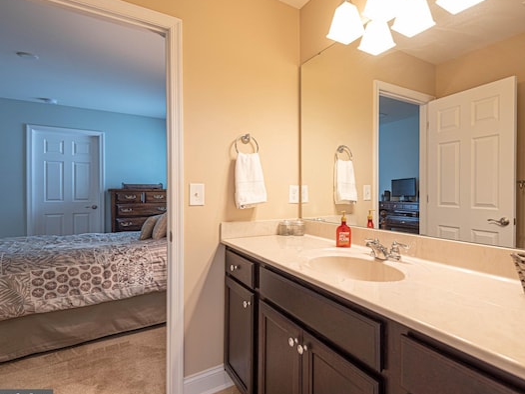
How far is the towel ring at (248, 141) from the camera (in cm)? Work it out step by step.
Edges: (233, 144), (258, 144)
True size ~ 15.3 cm
Size in the image = 258 - 233 = 25 px
Focal length ~ 300 px
Depth = focal length * true size / size in the image = 300 * 15.3 / 25 = 183.6 cm
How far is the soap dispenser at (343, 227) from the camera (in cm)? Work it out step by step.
Edges: (343, 212), (343, 247)
True size ~ 18.8 cm
Size in the image = 247 - 212 = 35 px
Depth = focal length * true size / size in the image = 300 * 18.8 / 35 = 161.1 cm
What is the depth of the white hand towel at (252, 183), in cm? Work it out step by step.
Edges: (251, 152), (251, 206)
True size ~ 31.8 cm
Size in the image = 206 - 152 = 54 px
Depth = focal length * true size / size in the image = 300 * 31.8 / 54 = 176.7 cm
